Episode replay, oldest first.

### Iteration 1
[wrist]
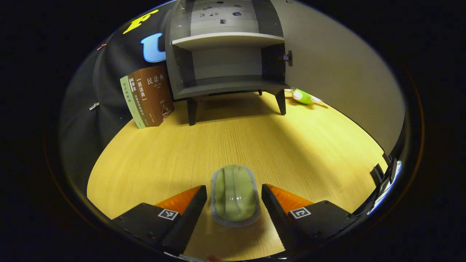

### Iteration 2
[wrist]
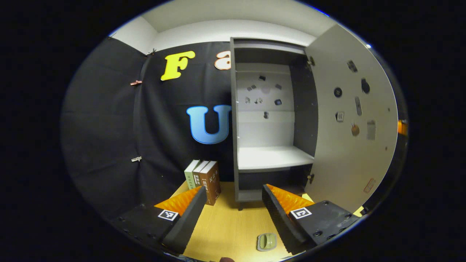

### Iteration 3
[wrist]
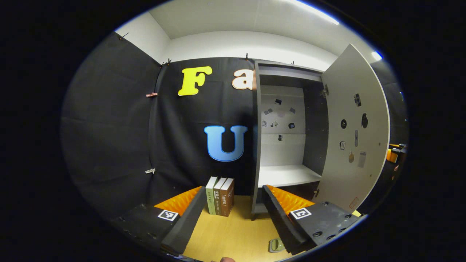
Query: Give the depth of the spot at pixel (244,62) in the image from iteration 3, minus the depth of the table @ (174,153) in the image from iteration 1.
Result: 0.619 metres
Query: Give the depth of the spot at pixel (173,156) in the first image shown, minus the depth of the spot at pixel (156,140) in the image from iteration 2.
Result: -0.520 metres
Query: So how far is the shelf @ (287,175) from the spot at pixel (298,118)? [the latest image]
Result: 0.456 metres
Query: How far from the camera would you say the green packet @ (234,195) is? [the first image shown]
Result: 0.135 metres
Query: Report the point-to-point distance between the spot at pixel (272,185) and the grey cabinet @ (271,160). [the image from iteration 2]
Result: 0.203 metres
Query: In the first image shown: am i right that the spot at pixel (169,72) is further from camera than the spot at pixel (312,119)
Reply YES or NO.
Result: NO
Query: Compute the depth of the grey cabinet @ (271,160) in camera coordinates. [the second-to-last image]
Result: 0.484 metres
